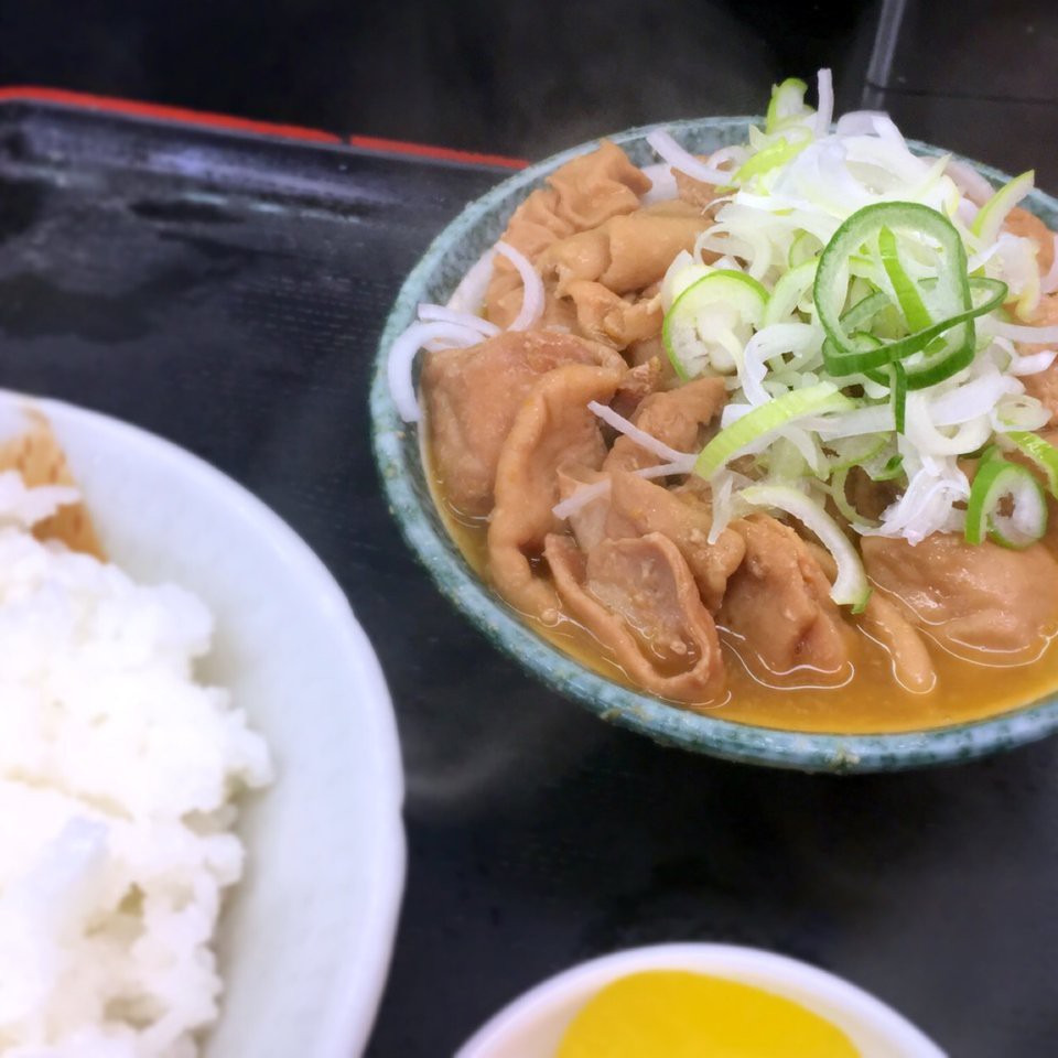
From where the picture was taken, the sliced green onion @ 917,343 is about 20.1 cm away.
